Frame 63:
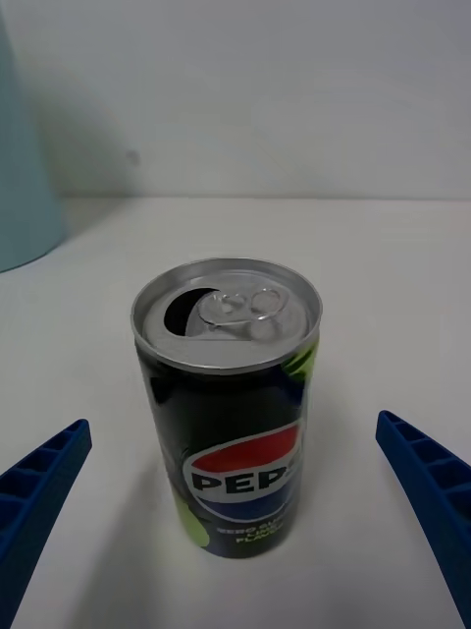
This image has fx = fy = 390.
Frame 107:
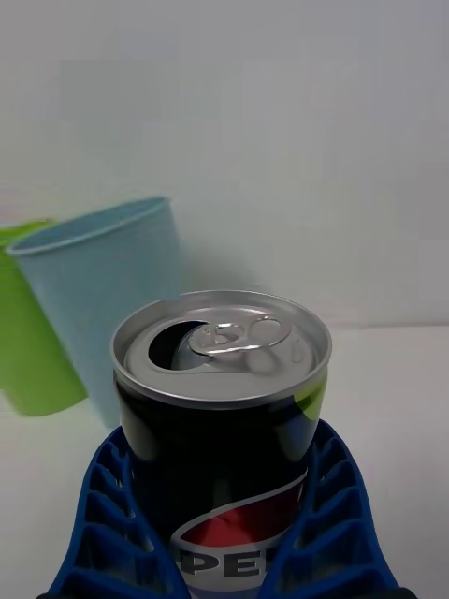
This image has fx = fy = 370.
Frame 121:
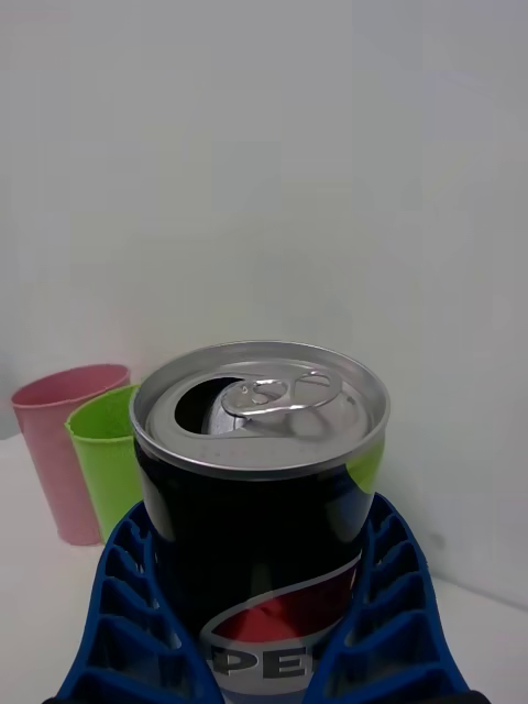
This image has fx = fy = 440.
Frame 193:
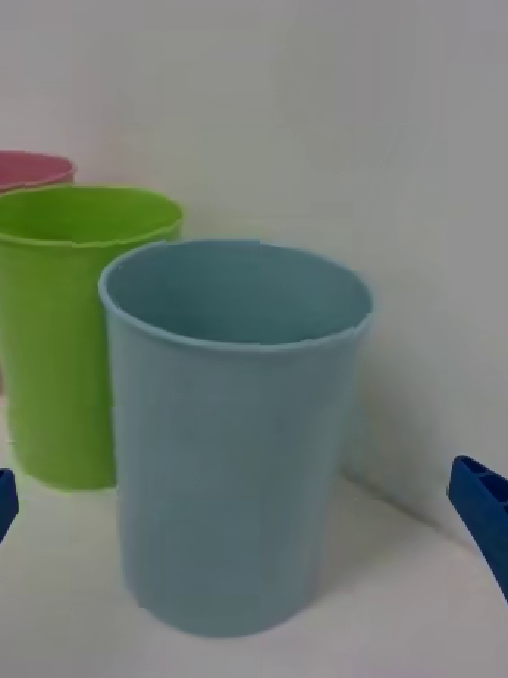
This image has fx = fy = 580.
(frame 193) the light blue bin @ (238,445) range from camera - 31.0 cm
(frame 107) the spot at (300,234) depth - 45.4 cm
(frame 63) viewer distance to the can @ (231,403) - 9.3 cm
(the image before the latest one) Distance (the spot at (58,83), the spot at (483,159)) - 61.2 cm
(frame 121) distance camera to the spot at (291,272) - 48.1 cm
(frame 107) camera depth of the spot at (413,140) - 36.5 cm
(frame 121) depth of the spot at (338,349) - 47.4 cm
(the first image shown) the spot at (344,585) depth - 13.9 cm
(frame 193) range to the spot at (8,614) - 38.2 cm
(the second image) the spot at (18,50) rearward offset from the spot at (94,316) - 13.8 cm
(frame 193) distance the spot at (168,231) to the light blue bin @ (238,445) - 18.6 cm
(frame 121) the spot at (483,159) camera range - 34.2 cm
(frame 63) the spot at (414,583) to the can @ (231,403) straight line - 11.0 cm
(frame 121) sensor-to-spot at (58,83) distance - 63.3 cm
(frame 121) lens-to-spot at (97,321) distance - 76.1 cm
